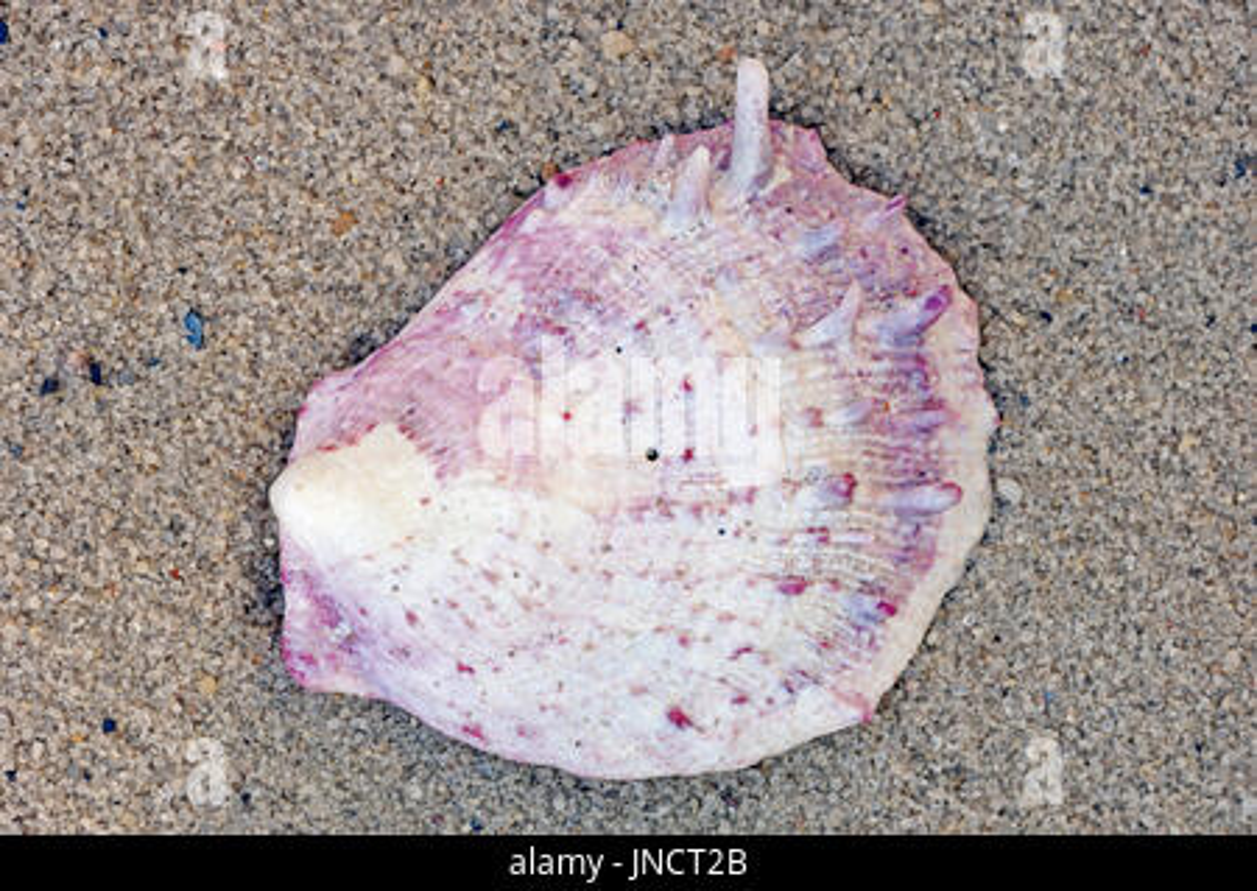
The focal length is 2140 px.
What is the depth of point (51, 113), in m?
0.19
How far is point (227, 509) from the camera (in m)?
0.19
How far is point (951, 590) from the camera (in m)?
0.19
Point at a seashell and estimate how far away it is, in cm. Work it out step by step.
Location: (646, 467)
Opposite edges: (300, 680), (953, 277)
Apparent span = sqrt((953 - 300)^2 + (680 - 277)^2) = 767 px
Physical span: about 6.4 cm
Depth = focal length * physical span / apparent span = 2140 * 6.4 / 767 = 17.9 cm
